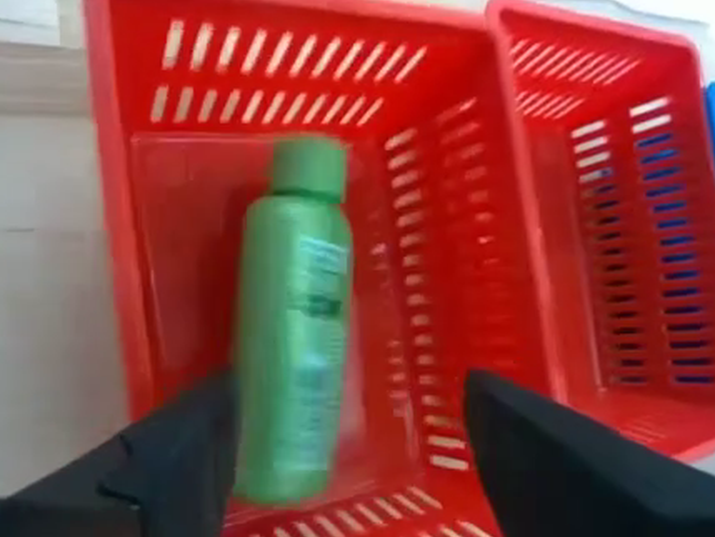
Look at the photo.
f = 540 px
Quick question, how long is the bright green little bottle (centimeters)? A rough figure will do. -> Around 10 cm, longest side.
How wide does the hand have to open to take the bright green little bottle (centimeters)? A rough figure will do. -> 3 cm
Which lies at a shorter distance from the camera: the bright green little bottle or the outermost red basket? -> the bright green little bottle
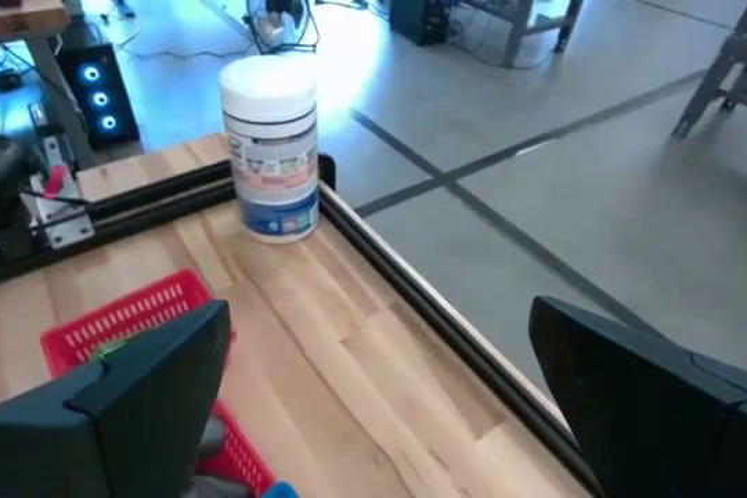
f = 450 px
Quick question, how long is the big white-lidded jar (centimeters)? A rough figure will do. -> Around 22 cm, longest side.
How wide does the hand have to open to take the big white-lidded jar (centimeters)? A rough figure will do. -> 10 cm
